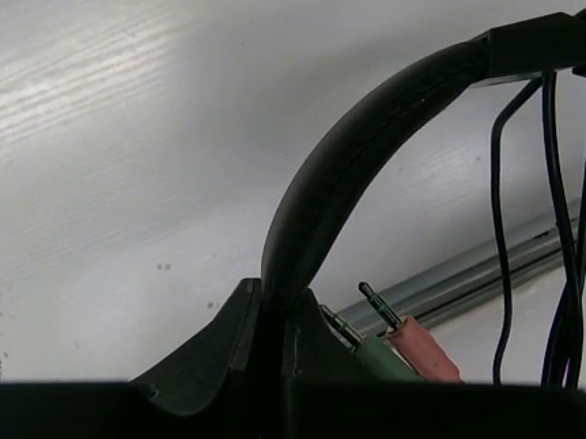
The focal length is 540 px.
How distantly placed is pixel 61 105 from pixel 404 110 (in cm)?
24.4

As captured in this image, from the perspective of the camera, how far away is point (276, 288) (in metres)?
0.119

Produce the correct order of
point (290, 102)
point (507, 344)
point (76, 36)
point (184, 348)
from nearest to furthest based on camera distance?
point (184, 348) → point (76, 36) → point (290, 102) → point (507, 344)

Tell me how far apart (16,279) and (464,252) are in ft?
0.969

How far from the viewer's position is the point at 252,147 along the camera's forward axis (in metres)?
0.329

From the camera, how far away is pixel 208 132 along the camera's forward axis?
321 millimetres

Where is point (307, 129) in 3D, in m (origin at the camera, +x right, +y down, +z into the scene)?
(0.009, -0.055, 0.332)

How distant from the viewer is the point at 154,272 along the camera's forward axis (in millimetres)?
340

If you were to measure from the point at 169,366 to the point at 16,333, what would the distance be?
0.295m

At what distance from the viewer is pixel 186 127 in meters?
0.318

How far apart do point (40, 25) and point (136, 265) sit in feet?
0.481

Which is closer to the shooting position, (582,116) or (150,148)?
(150,148)

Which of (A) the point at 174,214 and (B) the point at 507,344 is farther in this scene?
(B) the point at 507,344

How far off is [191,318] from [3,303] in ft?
0.376

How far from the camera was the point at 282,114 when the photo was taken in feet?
1.071

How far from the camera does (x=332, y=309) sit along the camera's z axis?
37.1 centimetres

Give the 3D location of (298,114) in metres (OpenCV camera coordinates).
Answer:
(0.003, -0.064, 0.328)

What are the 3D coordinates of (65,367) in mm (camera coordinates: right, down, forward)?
(-149, 97, 347)

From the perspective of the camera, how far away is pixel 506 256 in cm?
38.2

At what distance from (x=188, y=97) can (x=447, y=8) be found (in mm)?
166

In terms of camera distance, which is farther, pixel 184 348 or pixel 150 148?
pixel 150 148

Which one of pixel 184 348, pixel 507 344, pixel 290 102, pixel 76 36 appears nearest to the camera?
pixel 184 348

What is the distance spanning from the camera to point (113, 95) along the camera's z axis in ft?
1.004
